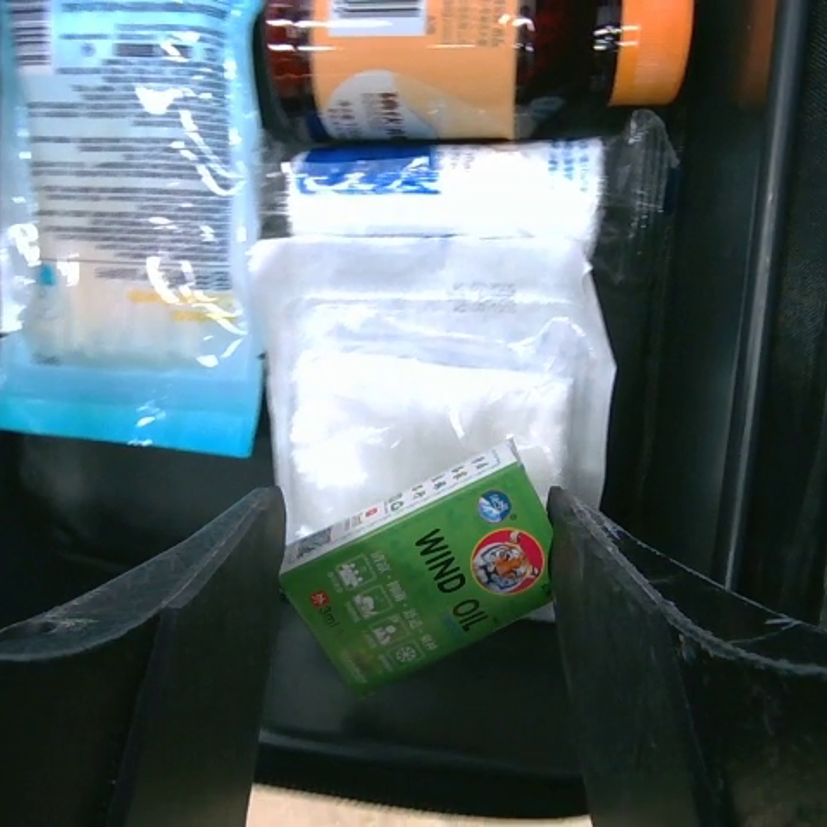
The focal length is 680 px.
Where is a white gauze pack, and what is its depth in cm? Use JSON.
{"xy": [128, 124], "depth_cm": 19.0}
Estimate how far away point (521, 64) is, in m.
0.153
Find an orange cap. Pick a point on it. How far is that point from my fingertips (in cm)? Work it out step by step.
Where the fingertips would meet: at (417, 506), depth: about 14.9 cm
Orange cap: at (657, 26), depth: about 15.2 cm
Forward = object depth - fingertip depth = 15.2 - 14.9 = 0.3 cm
Right of the fingertips: about 5.4 cm
Down from the fingertips: about -10.8 cm
Straight-line distance = sqrt(forward^2 + right^2 + down^2) = sqrt(0.3^2 + 5.4^2 + (-10.8)^2) = 12.1 cm
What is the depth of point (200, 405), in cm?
20.5
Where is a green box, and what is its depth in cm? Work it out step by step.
Pixel: (435, 567)
Edge pixels: (310, 628), (544, 515)
Size in the image = sqrt((544 - 310)^2 + (628 - 515)^2) = 260 px
Physical size: about 5.3 cm
Distance = focal length * physical size / size in the image = 680 * 5.3 / 260 = 13.9 cm
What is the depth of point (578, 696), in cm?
11.3
